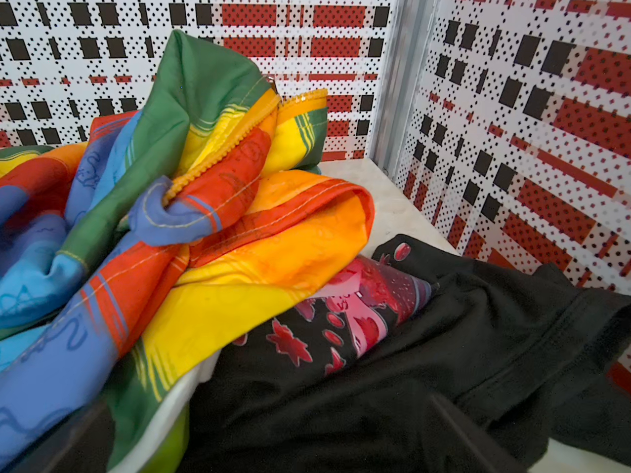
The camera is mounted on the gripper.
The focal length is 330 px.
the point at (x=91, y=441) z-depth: 3.0 inches
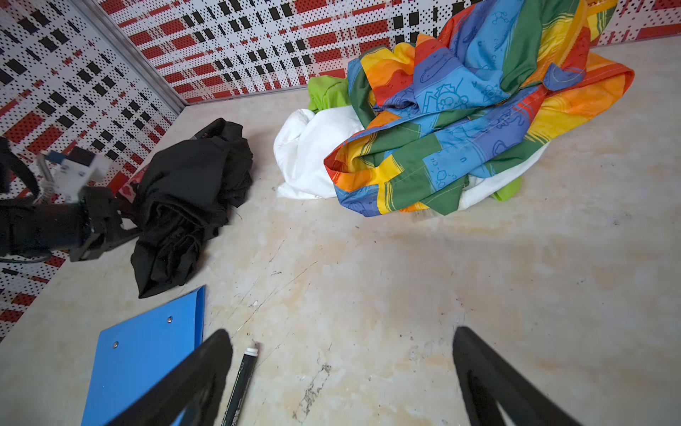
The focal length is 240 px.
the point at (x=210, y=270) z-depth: 14.7 inches
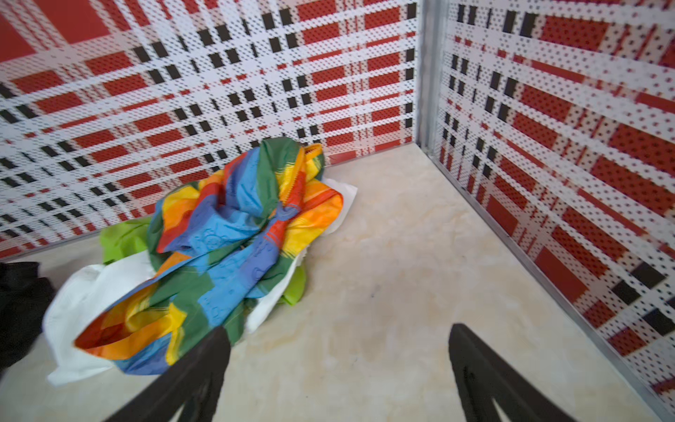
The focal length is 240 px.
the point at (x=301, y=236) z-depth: 12.0 inches
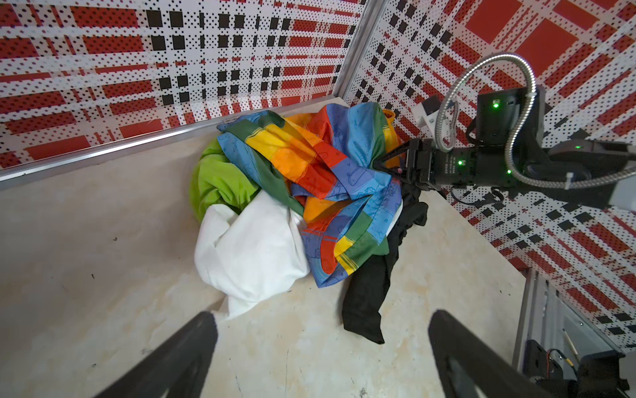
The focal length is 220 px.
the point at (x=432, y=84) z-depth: 23.0 inches
